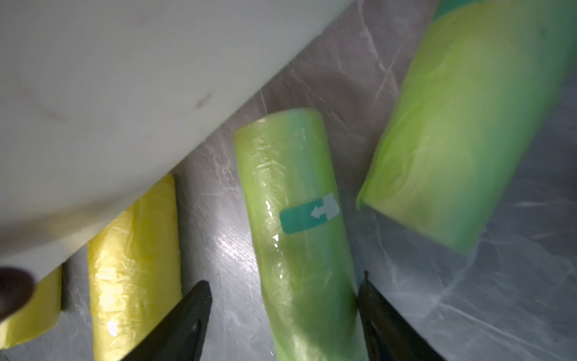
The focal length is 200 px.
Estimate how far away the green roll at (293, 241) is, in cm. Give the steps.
True span: about 4.4 cm
Edge pixels: (254, 249), (345, 231)
Span in pixels = sqrt((345 - 254)^2 + (249 - 231)^2) = 93 px
Distance from the camera = focal length * true span / span in pixels = 200 * 4.4 / 93 = 9.5 cm
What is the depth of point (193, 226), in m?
0.156
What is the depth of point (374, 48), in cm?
11.6
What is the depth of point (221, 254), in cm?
15.1
